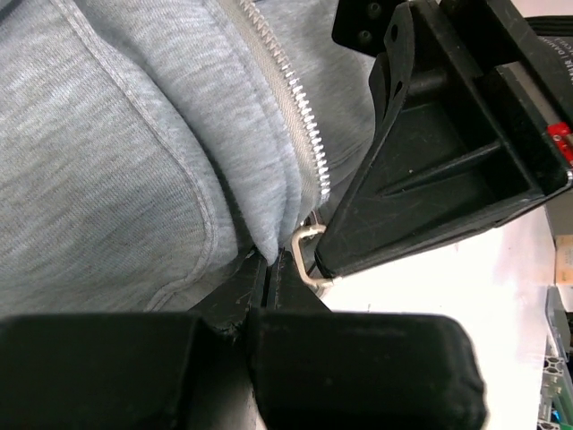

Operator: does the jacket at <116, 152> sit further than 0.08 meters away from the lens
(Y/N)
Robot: Y
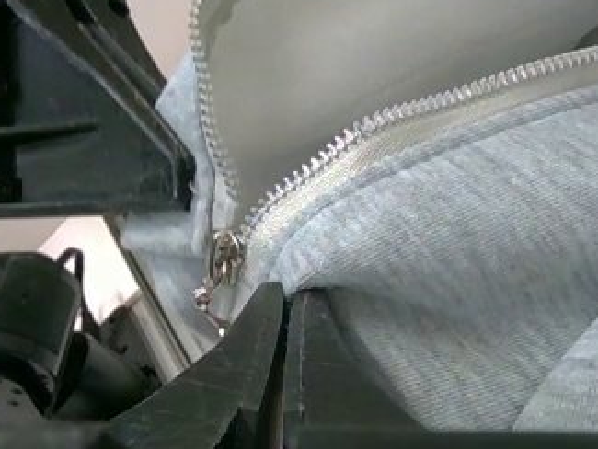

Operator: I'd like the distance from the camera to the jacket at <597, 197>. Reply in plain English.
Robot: The jacket at <597, 197> sits about 0.144 meters away.
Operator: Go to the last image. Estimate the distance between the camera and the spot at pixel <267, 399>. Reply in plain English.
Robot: It's about 0.092 meters away.
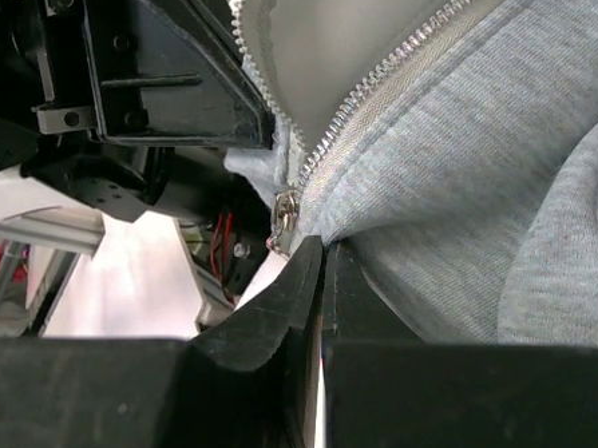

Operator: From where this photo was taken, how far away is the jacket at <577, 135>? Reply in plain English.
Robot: The jacket at <577, 135> sits about 0.144 meters away.
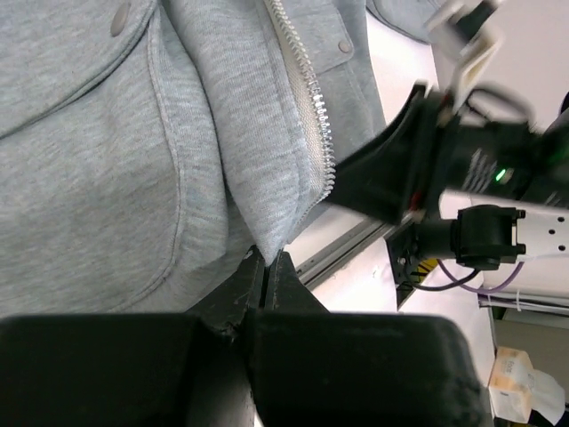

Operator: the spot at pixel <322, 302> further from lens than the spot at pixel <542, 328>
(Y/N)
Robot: N
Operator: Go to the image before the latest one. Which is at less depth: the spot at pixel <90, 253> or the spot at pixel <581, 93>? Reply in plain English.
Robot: the spot at pixel <581, 93>
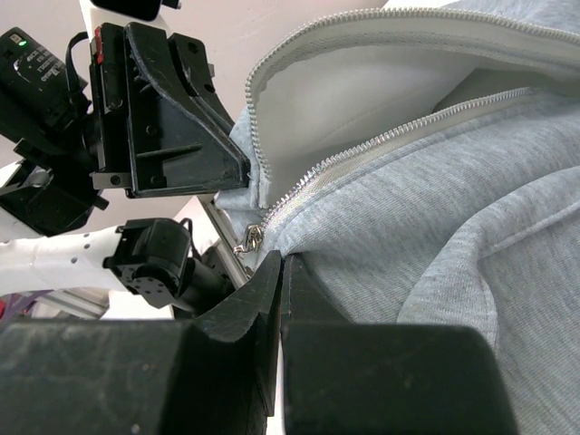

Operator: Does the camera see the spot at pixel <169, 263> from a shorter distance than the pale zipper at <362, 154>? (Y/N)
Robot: N
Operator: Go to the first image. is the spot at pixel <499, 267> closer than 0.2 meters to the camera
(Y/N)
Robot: N
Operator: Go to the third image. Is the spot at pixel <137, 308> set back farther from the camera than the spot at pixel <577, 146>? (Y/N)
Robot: Y
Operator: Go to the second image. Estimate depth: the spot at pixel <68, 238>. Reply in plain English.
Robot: Approximately 0.696 meters.
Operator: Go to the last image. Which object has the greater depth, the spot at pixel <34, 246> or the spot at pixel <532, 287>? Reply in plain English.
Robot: The spot at pixel <34, 246> is the farther one.
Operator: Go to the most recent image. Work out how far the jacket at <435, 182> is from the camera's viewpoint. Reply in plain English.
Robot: The jacket at <435, 182> sits about 0.146 meters away.
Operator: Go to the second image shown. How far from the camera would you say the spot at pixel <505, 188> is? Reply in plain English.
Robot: Looks like 0.141 meters.
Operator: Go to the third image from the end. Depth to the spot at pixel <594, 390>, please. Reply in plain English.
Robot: It's roughly 0.031 meters from the lens.
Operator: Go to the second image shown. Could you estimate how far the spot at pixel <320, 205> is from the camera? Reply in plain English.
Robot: The depth is 0.142 meters.
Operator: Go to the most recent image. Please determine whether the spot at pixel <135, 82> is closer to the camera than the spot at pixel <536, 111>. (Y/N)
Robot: N
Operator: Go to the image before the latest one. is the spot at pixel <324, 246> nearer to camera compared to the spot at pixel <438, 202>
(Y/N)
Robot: N
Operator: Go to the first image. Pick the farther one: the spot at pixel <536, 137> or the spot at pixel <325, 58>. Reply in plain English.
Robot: The more distant is the spot at pixel <325, 58>.
